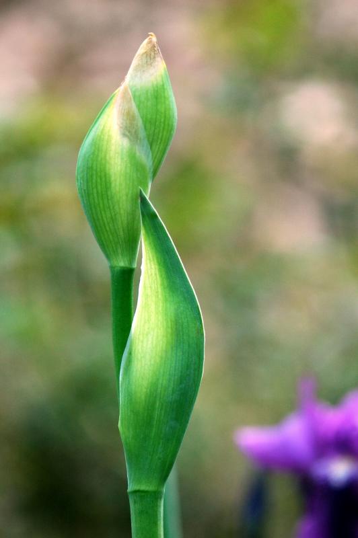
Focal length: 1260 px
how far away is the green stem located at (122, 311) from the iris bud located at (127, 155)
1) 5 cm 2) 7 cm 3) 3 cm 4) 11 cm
3
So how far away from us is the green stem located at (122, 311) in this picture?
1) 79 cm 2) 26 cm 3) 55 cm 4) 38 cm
2
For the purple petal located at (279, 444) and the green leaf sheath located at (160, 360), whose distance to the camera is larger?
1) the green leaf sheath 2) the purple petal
2
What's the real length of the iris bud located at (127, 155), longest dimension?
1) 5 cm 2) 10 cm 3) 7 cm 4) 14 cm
1
